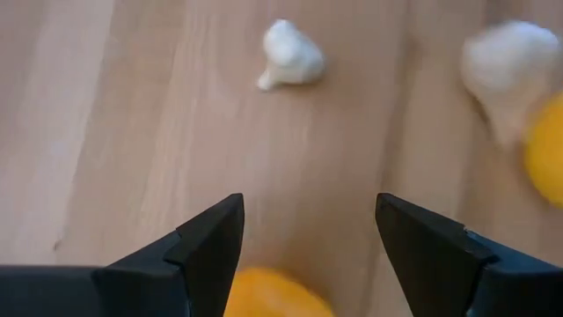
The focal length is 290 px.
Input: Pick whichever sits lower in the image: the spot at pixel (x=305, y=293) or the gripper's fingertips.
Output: the spot at pixel (x=305, y=293)
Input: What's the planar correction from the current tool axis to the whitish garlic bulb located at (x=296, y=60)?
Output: left: 0.4 cm / up: 5.4 cm
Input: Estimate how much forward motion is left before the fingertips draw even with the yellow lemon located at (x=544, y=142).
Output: 4.4 cm
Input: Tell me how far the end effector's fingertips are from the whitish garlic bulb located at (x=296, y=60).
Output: 8.0 cm
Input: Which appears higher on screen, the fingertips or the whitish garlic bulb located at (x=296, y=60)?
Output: the whitish garlic bulb located at (x=296, y=60)
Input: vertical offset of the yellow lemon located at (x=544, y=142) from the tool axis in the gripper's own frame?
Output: up: 1.5 cm
